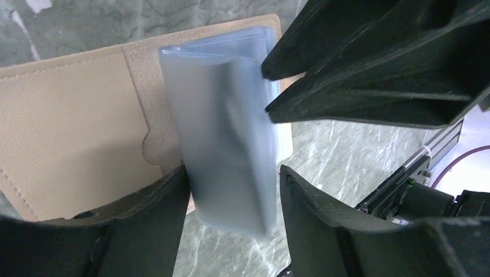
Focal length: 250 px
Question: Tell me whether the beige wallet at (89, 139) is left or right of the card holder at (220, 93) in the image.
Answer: left

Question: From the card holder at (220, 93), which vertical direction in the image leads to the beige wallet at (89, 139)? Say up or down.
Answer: down

